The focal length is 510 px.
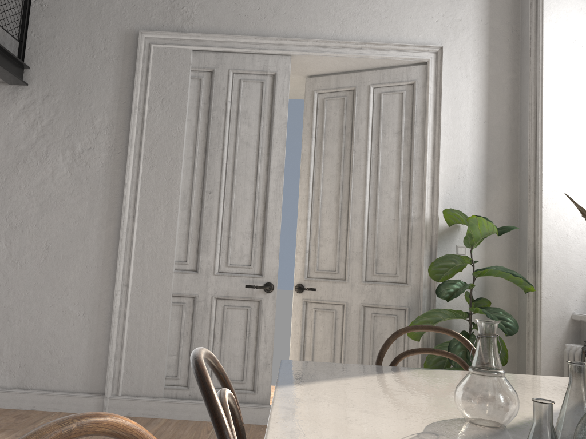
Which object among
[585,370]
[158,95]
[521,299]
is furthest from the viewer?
[158,95]

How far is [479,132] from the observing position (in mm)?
3913

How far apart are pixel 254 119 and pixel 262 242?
0.97 m

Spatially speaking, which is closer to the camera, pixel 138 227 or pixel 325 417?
pixel 325 417

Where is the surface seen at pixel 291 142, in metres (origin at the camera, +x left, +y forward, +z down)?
(0.12, 43.75, -7.06)

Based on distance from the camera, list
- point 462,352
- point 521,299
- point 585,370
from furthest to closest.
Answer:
point 521,299 → point 462,352 → point 585,370

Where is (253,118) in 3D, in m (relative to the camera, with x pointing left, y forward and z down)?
(0.31, 3.98, -0.83)

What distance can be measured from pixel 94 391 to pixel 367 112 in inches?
118

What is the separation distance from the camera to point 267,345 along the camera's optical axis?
12.4ft

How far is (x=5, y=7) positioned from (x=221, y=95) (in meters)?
1.89

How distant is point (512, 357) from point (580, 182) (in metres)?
1.34

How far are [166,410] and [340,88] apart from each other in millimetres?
2873

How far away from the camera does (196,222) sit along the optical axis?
390 cm

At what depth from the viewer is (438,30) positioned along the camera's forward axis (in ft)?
13.1

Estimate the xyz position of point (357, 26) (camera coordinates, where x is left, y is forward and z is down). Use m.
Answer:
(-0.51, 4.01, -1.56)

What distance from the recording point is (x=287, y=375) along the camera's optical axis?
150 cm

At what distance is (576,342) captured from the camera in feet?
11.1

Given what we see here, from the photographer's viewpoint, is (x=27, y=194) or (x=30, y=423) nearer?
(x=30, y=423)

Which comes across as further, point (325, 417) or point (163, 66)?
point (163, 66)

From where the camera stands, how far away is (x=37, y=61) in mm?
4012

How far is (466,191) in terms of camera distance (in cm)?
386

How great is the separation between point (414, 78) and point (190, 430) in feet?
10.2

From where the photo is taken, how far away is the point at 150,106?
3.96 meters
